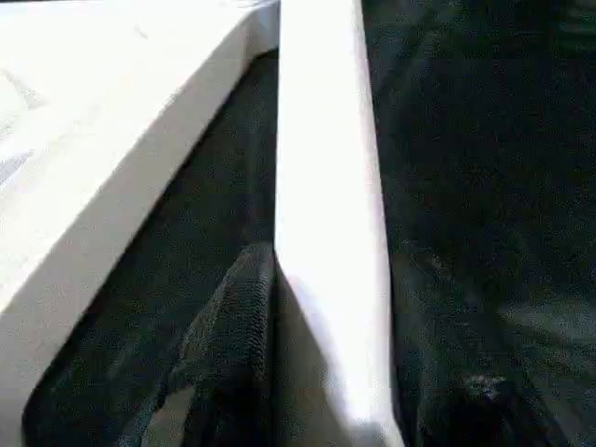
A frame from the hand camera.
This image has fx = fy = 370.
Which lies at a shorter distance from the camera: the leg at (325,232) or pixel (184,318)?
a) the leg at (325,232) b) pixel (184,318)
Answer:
a)
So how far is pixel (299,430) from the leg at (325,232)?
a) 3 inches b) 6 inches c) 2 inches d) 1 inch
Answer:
c)
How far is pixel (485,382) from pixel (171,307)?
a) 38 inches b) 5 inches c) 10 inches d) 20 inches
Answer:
b)
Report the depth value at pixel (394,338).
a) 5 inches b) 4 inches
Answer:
b)
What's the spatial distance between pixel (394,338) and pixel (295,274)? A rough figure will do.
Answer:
1 inch
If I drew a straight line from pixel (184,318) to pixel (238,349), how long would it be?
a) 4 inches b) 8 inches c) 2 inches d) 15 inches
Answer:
a)
